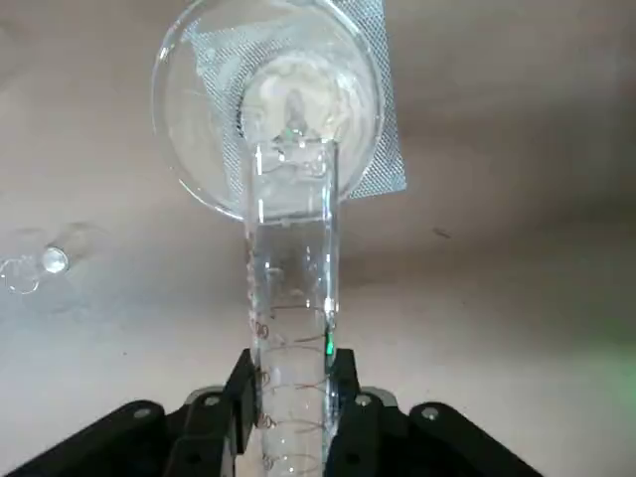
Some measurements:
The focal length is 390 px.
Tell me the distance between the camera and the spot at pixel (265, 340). 12.5 centimetres
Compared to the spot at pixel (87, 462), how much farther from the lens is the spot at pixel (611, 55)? 27.6 centimetres
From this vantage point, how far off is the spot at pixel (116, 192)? 41.1 centimetres
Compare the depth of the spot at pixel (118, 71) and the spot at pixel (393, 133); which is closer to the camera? the spot at pixel (393, 133)
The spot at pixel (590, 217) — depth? 40.4 centimetres
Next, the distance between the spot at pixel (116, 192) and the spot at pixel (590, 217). 50.5 centimetres
